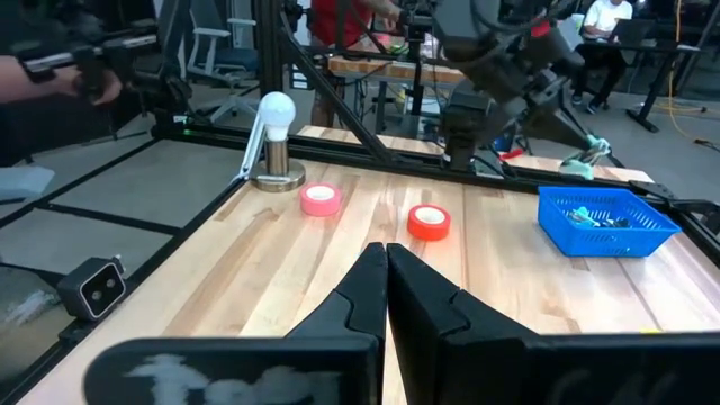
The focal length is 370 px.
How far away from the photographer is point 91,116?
2685 millimetres

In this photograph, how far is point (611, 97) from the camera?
4.31 metres

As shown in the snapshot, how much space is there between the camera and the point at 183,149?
2727 mm

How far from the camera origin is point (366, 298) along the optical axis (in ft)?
0.24

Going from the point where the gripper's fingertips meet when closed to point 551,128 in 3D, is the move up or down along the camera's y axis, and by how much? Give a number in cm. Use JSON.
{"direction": "up", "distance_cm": 10.2}

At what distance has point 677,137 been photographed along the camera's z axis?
349.8 centimetres

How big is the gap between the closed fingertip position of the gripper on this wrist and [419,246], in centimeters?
41.1

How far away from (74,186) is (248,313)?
2.42 meters

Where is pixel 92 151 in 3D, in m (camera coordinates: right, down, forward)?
(-1.914, -0.358, 2.621)

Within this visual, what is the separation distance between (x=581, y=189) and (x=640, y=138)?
3699mm

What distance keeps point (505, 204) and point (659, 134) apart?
4.05 metres

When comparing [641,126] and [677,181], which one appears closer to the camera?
[677,181]

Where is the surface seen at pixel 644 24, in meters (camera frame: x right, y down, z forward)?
(2.673, -1.652, 3.393)

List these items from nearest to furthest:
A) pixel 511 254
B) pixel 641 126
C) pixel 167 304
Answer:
1. pixel 167 304
2. pixel 511 254
3. pixel 641 126

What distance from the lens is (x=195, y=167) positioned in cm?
250.2

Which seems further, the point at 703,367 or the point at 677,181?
the point at 677,181

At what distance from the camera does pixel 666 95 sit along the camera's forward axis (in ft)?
14.30

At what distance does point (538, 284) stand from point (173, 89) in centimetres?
72.3

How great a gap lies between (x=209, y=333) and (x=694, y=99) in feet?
19.15

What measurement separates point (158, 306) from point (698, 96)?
5912mm

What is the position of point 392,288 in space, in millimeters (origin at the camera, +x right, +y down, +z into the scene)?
(8, 22, 92)

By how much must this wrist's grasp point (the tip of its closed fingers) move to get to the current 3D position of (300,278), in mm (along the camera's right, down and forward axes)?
(-80, 75, 335)

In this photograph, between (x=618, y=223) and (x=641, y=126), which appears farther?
(x=641, y=126)

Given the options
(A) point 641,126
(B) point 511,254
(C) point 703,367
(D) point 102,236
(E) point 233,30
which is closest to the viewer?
(C) point 703,367

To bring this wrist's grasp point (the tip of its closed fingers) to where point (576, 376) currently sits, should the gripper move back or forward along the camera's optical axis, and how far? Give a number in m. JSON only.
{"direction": "back", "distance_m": 0.074}

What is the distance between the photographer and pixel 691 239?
1.844 feet

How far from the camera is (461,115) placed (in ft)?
2.04
